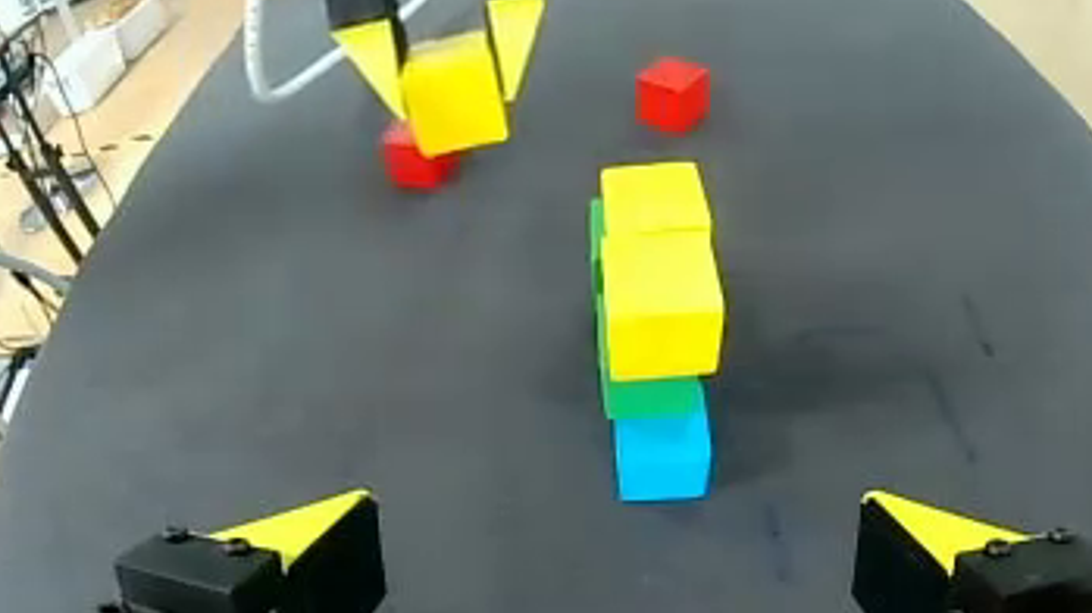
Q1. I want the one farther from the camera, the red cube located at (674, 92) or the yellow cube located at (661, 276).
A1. the red cube

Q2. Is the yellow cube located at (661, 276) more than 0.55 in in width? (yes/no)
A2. yes

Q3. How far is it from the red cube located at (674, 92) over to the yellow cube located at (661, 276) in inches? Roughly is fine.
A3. 8 in

